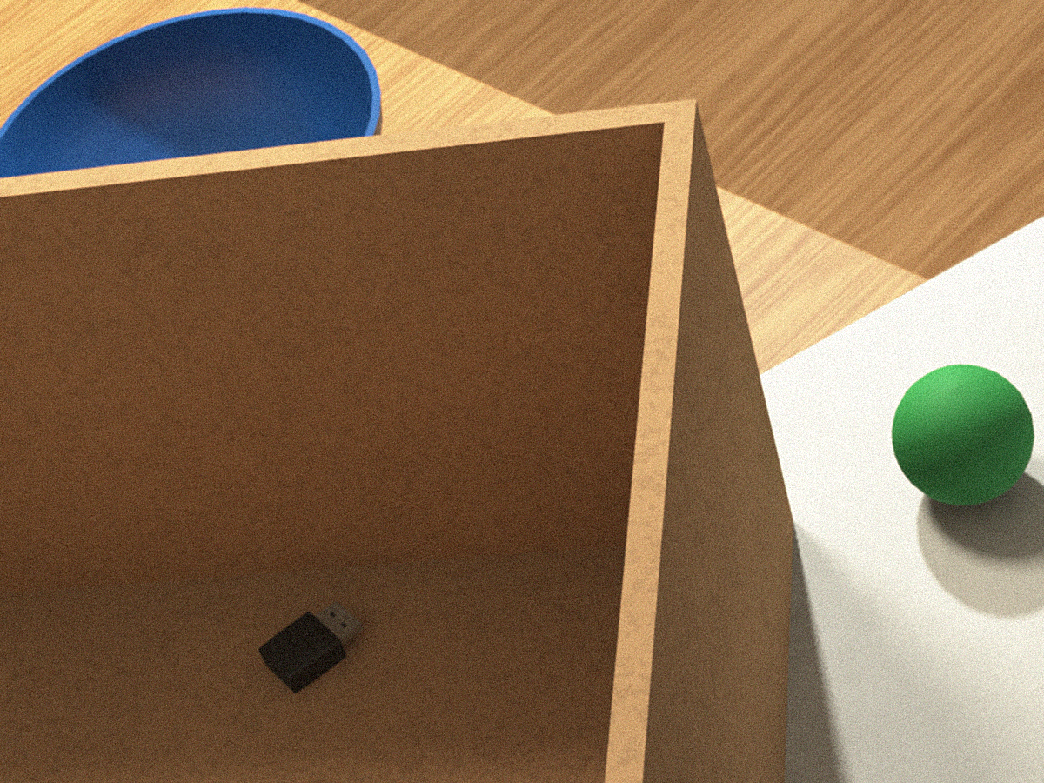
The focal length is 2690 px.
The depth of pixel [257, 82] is 101.1 centimeters.
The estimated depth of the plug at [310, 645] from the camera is 82.5 centimeters.
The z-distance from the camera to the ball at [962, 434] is 79.2 centimeters.
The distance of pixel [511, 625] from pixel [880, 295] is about 17.7 centimeters.
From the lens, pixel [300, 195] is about 74.4 centimeters away.
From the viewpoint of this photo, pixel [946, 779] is 75.3 centimeters away.
